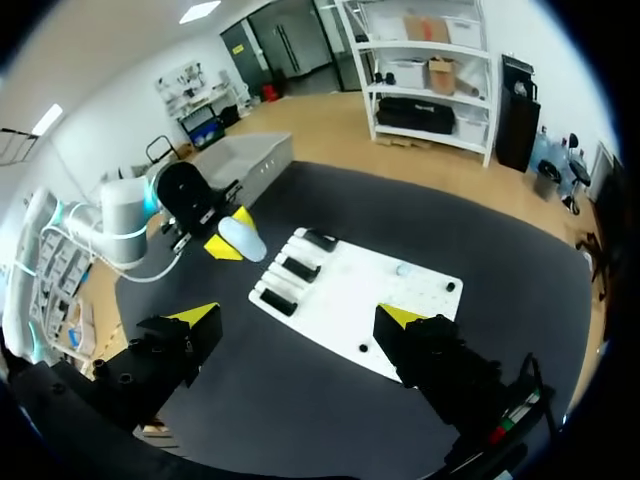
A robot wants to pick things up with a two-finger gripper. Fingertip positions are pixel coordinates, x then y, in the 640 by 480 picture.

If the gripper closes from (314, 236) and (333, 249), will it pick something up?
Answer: No

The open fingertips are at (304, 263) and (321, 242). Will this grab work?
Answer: No

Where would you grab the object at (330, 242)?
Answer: [[315, 253], [330, 232]]

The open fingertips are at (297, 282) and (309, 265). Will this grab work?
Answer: Yes

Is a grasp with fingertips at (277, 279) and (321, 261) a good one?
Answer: Yes

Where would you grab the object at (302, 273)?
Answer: [[297, 285], [311, 262]]

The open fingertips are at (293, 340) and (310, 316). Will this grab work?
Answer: No

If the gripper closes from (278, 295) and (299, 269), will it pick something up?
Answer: No

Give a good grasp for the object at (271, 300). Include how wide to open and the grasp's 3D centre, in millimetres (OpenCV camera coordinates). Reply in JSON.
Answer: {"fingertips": [[275, 318], [290, 295]], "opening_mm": 42, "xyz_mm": [-34, 109, 304]}

